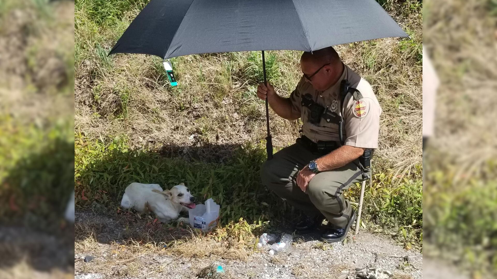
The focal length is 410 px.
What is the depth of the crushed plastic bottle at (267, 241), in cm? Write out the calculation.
Opposite edges: (257, 244), (280, 237)
Real span ≈ 21.4 cm
Apparent span = √((280 - 257)² + (244 - 237)²) = 24 px
Depth = focal length × real span / apparent span = 410 × 21.4 / 24 = 365.6 cm
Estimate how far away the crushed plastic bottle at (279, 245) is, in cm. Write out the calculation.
Opposite edges: (270, 254), (291, 235)
Real span ≈ 25.3 cm
Apparent span = √((291 - 270)² + (254 - 235)²) = 28 px
Depth = focal length × real span / apparent span = 410 × 25.3 / 28 = 370.5 cm
